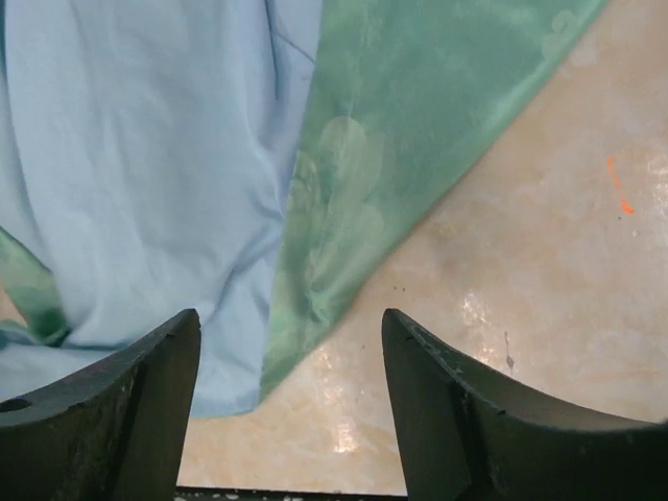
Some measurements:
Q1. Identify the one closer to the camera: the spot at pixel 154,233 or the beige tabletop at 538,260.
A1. beige tabletop at 538,260

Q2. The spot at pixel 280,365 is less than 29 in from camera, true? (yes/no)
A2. yes

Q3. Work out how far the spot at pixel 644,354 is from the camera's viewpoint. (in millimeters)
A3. 243

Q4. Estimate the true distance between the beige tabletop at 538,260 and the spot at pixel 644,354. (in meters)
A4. 0.070

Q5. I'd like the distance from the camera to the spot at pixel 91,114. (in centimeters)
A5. 33.6

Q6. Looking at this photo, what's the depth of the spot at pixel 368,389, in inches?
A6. 12.4

